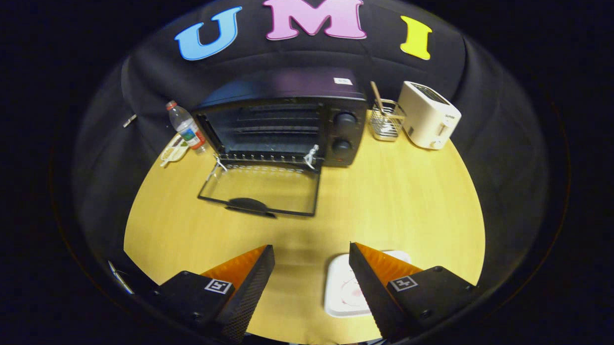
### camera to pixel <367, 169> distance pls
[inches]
14.5 inches

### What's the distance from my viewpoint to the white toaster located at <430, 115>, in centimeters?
28.9 centimeters

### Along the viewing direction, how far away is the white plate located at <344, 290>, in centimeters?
18.9 centimeters

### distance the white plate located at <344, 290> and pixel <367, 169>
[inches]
12.1 inches

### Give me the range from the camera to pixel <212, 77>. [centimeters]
50.2 centimeters

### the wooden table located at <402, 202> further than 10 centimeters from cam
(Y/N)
Y

